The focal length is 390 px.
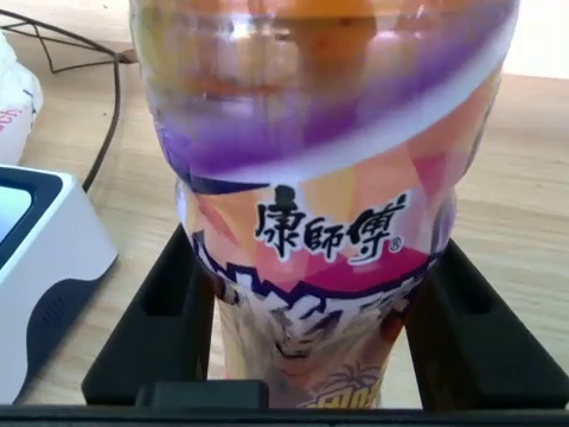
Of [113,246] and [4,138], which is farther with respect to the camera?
[4,138]

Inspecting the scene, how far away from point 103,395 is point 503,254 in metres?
0.24

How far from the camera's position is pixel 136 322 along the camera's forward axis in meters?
0.08

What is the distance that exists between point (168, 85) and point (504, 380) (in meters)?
0.07

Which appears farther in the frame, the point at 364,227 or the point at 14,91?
the point at 14,91

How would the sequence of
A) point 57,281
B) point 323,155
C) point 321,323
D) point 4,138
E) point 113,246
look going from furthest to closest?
point 4,138, point 113,246, point 57,281, point 321,323, point 323,155

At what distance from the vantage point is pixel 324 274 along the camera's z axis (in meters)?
0.07

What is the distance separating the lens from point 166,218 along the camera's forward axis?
0.28 meters

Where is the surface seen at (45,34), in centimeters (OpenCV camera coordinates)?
(-32.9, -24.5, 52.9)

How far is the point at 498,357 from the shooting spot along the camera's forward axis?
7.2cm

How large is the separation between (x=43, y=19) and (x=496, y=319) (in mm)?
659

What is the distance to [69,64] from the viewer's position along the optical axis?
1.560ft

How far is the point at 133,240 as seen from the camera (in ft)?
0.86

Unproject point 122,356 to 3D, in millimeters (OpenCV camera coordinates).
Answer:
(-30, 27, 72)

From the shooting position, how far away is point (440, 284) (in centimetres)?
9.0

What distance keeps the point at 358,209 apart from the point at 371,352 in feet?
0.16

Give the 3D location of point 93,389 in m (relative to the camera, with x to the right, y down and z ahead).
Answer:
(-0.033, 0.030, 0.067)

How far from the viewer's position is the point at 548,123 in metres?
0.34

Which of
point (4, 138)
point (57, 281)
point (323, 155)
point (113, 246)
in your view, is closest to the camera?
point (323, 155)

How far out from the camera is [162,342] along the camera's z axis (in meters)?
0.08

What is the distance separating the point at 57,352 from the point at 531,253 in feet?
0.92

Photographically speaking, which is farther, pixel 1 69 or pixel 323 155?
pixel 1 69
